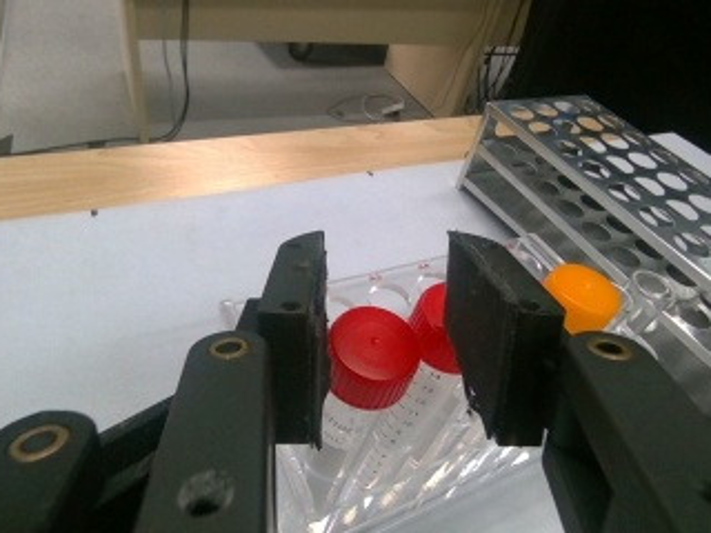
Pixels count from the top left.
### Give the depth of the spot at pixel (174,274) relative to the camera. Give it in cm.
approximately 27.0 cm

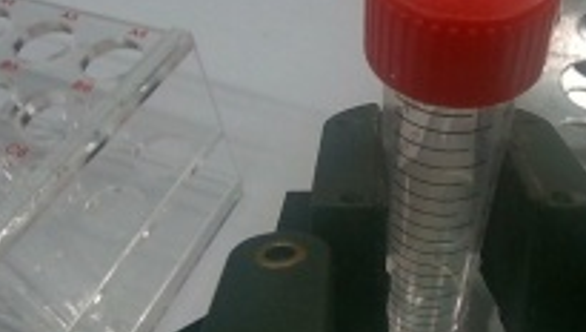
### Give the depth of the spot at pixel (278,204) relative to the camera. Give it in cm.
approximately 22.7 cm

